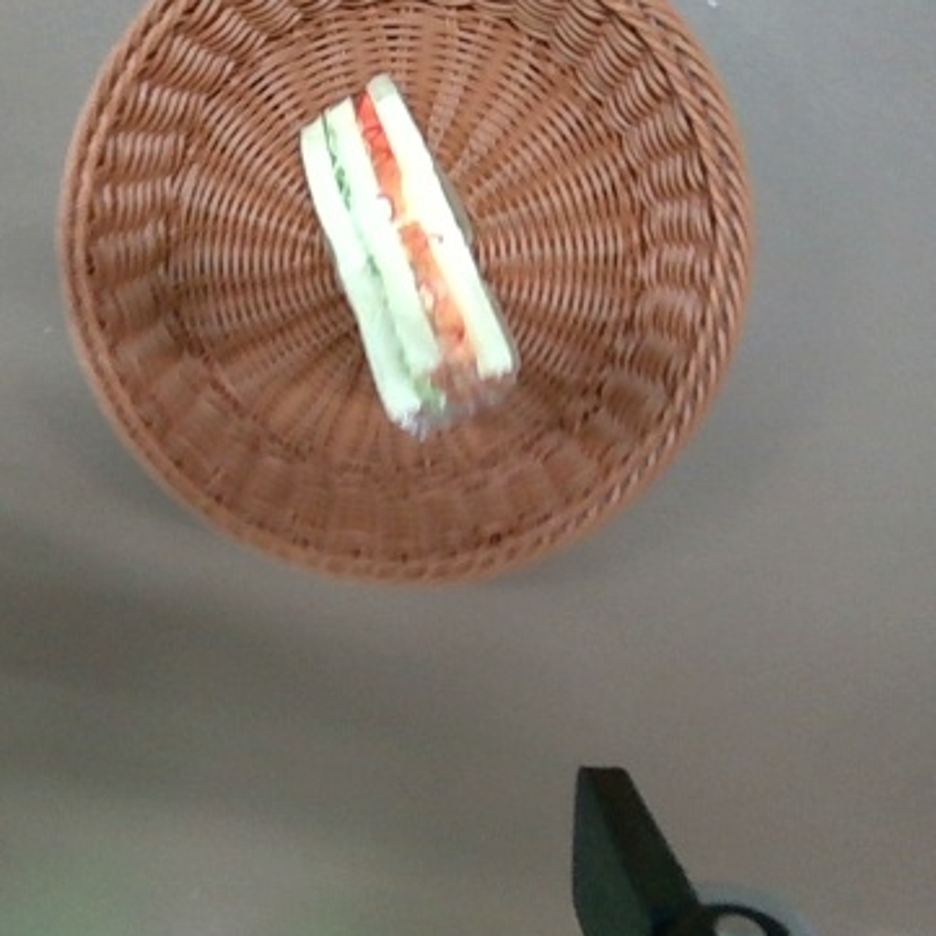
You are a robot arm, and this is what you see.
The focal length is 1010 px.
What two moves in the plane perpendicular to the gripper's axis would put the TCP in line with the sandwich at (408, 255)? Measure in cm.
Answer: The gripper should go 3.1 cm right and 9.2 cm up.
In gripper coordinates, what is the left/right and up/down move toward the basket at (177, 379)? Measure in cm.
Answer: The alignment correction needed for the basket at (177, 379) in the gripper's frame is 7.4 cm left and 3.7 cm up.
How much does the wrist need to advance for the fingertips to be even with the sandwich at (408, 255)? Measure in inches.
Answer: Close to 9.4 in.
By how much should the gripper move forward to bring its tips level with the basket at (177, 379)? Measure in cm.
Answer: 32.9 cm along the approach axis.
